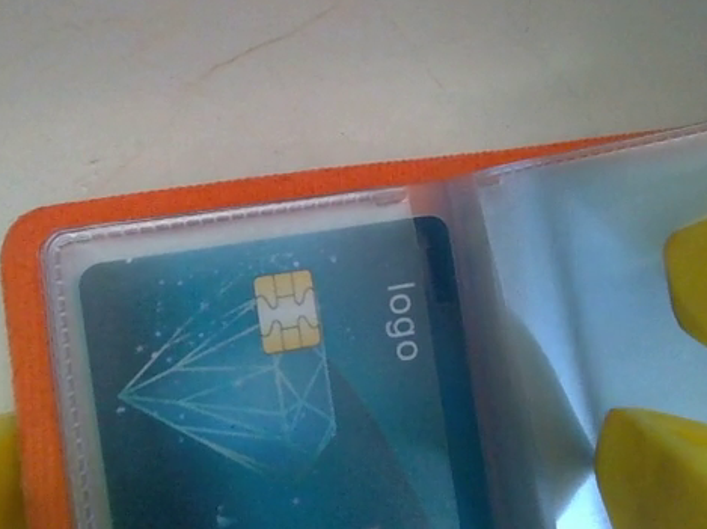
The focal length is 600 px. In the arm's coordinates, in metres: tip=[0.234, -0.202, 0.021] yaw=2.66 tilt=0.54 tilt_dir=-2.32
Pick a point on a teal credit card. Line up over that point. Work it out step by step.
Teal credit card: pixel (284, 395)
Going straight down, the gripper lands at: (322, 441)
Gap right in the image ≈ -0.007 m
Gap up in the image ≈ 0.010 m
Image right, in the arm's axes = (cos(yaw), sin(yaw)) = (cos(2.66), sin(2.66)) = (-0.886, 0.463)
Image up, in the arm's axes = (-sin(yaw), cos(yaw)) = (-0.463, -0.886)
Move = gap right * image right + gap up * image up = -0.007 * (-0.886, 0.463) + 0.010 * (-0.463, -0.886) = (0.002, -0.012) m
Target = tip + move = (0.234, -0.202) + (0.002, -0.012) = (0.236, -0.214) m
Length of the move = sqrt(0.002^2 + (-0.012)^2) = 0.012 m
Lined up before moving (within 0.02 m)? 0.012 < 0.02, so yes
